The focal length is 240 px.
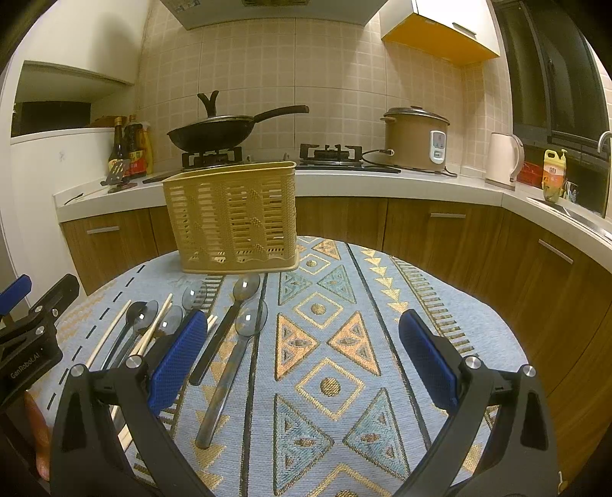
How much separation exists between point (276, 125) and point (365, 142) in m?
0.42

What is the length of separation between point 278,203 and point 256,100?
0.87 meters

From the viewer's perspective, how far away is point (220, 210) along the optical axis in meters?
0.29

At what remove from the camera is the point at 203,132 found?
1.937 feet

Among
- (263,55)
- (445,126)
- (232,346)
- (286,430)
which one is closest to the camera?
(286,430)

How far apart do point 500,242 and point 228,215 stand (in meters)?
0.82

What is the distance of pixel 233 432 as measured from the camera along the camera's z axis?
5.06 inches

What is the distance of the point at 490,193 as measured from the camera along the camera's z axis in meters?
0.55

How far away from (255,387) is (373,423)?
0.328 feet

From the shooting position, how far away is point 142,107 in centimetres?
79.6

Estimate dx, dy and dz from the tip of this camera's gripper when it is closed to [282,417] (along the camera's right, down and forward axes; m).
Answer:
(-0.018, 0.091, 0.015)

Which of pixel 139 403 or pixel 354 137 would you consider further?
pixel 354 137

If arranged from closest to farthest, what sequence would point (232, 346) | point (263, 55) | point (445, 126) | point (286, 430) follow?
point (286, 430)
point (232, 346)
point (445, 126)
point (263, 55)

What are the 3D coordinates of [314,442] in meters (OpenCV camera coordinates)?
(0.007, 0.137, 0.124)

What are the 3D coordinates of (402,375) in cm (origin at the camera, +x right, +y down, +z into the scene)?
(8.6, 11.1, 17.2)

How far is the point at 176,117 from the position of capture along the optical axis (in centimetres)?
85.8

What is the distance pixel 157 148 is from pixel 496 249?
148.9 centimetres

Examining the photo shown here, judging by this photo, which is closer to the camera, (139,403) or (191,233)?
(139,403)

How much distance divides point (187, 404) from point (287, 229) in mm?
237

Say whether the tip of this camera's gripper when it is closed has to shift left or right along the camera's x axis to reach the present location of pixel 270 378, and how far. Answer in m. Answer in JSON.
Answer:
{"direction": "left", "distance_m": 0.030}

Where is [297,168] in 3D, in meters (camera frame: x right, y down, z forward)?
(-0.020, -0.207, 0.578)

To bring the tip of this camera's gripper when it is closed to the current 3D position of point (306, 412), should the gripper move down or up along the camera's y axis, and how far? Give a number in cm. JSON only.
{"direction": "down", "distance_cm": 8.8}

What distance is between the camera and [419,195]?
1.735 feet

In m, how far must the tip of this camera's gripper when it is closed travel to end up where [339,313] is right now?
0.13

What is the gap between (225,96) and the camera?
858 mm

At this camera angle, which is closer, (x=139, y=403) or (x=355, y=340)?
(x=139, y=403)

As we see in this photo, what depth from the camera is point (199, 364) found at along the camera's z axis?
7.31 inches
